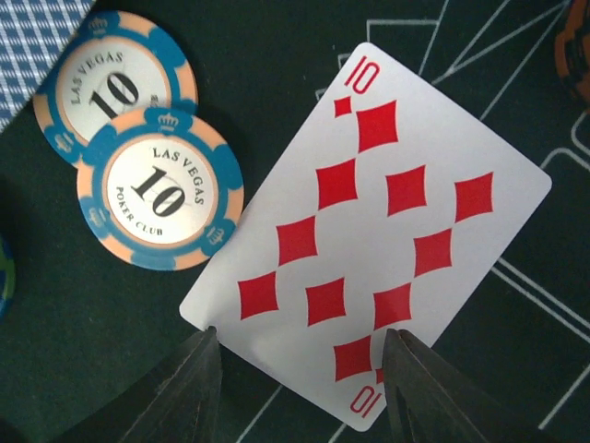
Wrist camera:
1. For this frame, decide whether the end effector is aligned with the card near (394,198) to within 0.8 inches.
no
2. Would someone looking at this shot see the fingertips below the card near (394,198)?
Yes.
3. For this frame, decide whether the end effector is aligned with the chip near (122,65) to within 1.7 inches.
no
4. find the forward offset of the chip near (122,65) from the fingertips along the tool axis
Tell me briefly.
0.9 inches from the fingertips.
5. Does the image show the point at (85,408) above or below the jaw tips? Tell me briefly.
In the image, the point at (85,408) is below the jaw tips.
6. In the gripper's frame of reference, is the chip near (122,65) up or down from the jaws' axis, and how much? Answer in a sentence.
Shift 2.7 inches up.
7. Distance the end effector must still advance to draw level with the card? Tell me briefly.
About 0.6 inches along the axis.
